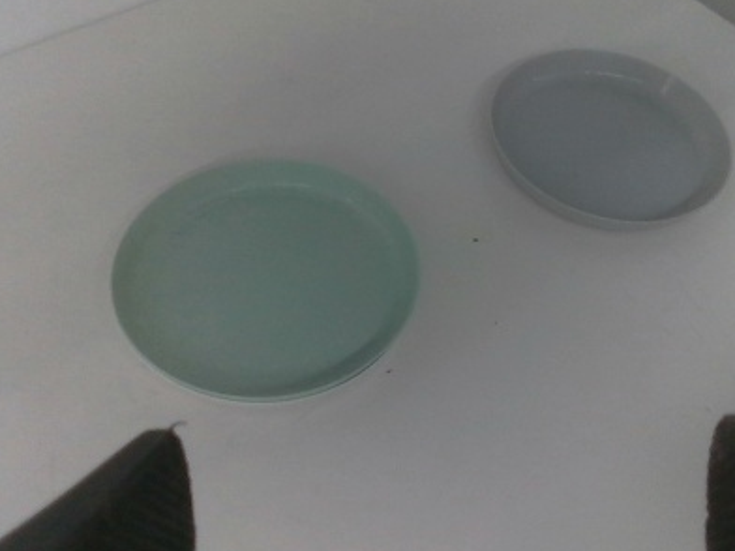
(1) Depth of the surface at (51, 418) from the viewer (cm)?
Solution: Roughly 48.7 cm
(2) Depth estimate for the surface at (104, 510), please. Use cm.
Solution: Roughly 9.5 cm
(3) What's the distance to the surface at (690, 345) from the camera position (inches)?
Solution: Roughly 21.0 in
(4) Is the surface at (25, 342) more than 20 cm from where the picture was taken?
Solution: Yes
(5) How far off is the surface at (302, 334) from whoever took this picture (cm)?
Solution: Roughly 52.1 cm
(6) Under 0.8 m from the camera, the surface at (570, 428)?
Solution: Yes
